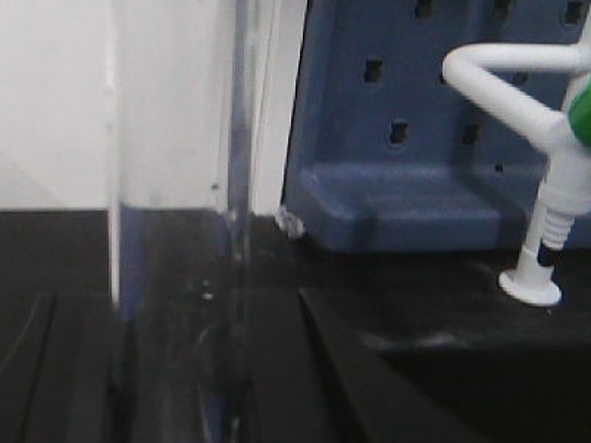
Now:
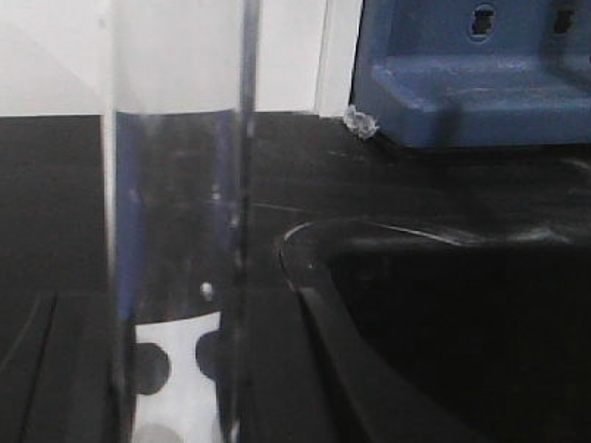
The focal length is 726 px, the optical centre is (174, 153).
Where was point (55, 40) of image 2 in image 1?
[8, 139]
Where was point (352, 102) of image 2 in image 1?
[283, 202]
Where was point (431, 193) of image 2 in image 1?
[350, 295]
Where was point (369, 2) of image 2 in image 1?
[298, 113]
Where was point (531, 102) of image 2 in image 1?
[439, 211]
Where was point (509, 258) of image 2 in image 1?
[416, 360]
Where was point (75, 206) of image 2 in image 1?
[21, 307]
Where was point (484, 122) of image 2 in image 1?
[398, 229]
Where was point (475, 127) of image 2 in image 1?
[390, 233]
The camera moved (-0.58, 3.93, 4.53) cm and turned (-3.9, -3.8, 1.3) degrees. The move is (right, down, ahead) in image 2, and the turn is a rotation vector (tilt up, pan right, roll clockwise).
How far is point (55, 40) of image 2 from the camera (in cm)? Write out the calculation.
Same point in image 1: (8, 139)
Lens distortion: small
Corrected for the turn = (8, 139) rotated by (3.9, 3.8, -1.3) degrees = (57, 93)
Parallax in y = 93 − 40 = 53 px
Pixels from centre = 93 − 153 = -60 px
Depth = (focal length × move down − pixels from centre × move ahead) ÷ parallax = (726 × 3.93 − (-60) × 4.53) ÷ 53 = (2853.18 − (-271.8)) ÷ 53 = 3124.98 ÷ 53 = 59.0 cm
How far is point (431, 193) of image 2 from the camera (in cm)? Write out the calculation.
Same point in image 1: (350, 295)
Lens distortion: small
Corrected for the turn = (350, 295) rotated by (3.9, 3.8, -1.3) degrees = (402, 242)
Parallax in y = 242 − 193 = 49 px
Pixels from centre = 242 − 153 = 89 px
Depth = (focal length × move down − pixels from centre × move ahead) ÷ parallax = (726 × 3.93 − 89 × 4.53) ÷ 49 = (2853.18 − 403.17) ÷ 49 = 2450.01 ÷ 49 = 50.0 cm
